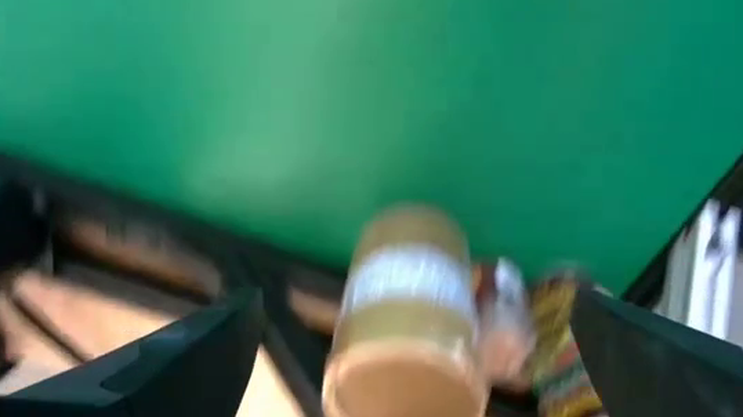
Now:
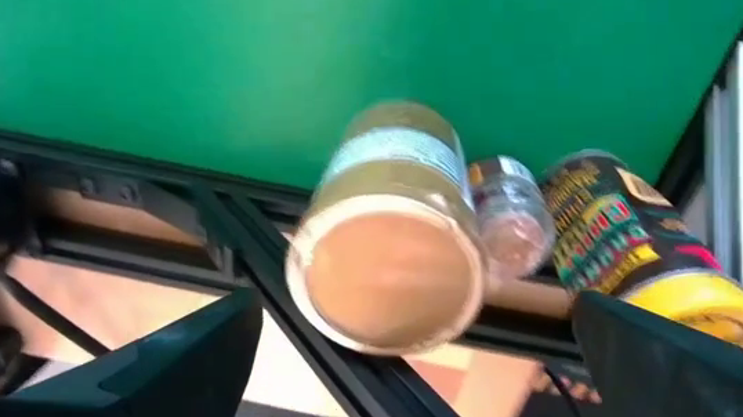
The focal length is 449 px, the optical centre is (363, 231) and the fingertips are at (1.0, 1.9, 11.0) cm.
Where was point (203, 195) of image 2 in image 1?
[224, 254]
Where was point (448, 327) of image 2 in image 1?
out of view
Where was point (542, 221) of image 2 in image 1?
[526, 328]
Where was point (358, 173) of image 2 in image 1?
[386, 309]
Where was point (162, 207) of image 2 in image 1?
[184, 262]
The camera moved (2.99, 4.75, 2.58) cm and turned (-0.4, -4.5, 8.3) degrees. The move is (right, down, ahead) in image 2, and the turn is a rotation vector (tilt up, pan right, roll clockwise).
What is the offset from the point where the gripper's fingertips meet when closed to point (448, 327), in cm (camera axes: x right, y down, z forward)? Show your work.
In image 1: out of view, so can't triangulate
Depth ≈ 13.9 cm
Right of the camera = (x − centre x) × depth ÷ focal length = (448 − 363) × 13.9 ÷ 449 = 2.6 cm
Down from the camera = (y − centre y) × depth ÷ focal length = (327 − 231) × 13.9 ÷ 449 = 3.0 cm
From the fingertips = (right, down, depth) − fingertips = (2.6, 3.0, 13.9) − (1.0, 1.9, 11.0) = (1.6, 1.1, 2.9) cm
Between the fingers? no
